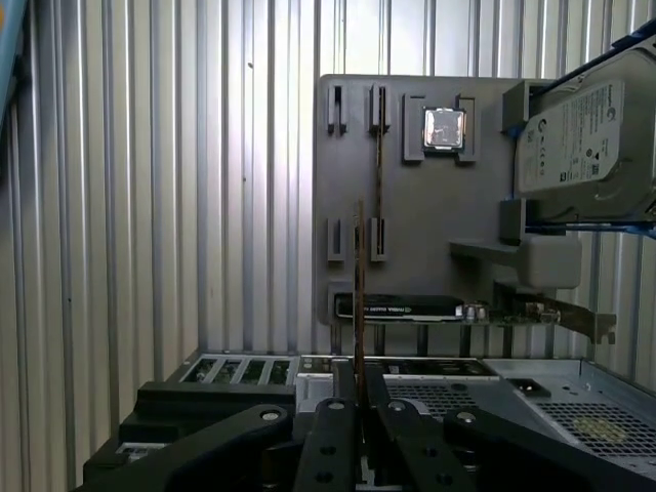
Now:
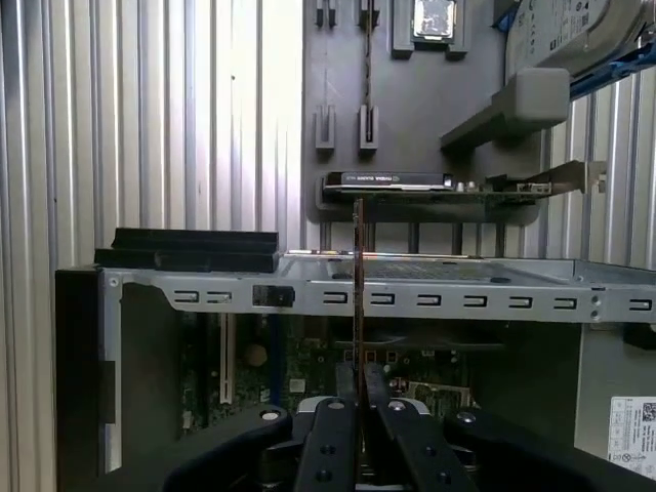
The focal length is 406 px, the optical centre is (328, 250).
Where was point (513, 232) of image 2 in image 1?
[520, 330]
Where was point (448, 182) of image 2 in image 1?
[459, 312]
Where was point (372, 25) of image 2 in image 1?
[383, 138]
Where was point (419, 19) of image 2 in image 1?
[430, 130]
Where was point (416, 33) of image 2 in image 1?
[426, 143]
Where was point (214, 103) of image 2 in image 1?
[226, 207]
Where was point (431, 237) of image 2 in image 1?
[439, 337]
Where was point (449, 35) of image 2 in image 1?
[459, 145]
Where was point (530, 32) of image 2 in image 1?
[540, 153]
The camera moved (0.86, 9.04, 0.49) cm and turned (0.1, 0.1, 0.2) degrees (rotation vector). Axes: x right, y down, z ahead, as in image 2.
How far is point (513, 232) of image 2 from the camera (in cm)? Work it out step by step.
Match in image 1: (520, 330)
Lens distortion: small
With the camera's turn undone = (520, 330) rotated by (-0.1, -0.1, -0.2) degrees = (519, 330)
Shift in y = 330 - 232 = 98 px
Pixels from centre = 330 - 250 = 80 px
Depth = (focal length * move down - pixels from centre * move ahead) / shift = (406 * 9.04 - 80 * 0.49) / 98 = (3670.24 - 39.2) / 98 = 3631.04 / 98 = 37.1 cm
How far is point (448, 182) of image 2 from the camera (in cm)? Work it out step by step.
Match in image 1: (459, 312)
Lens distortion: small
With the camera's turn undone = (459, 312) rotated by (-0.1, -0.1, -0.2) degrees = (458, 312)
Shift in y = 312 - 182 = 130 px
Pixels from centre = 312 - 250 = 62 px
Depth = (focal length * move down - pixels from centre * move ahead) / shift = (406 * 9.04 - 62 * 0.49) / 130 = (3670.24 - 30.38) / 130 = 3639.86 / 130 = 28.0 cm
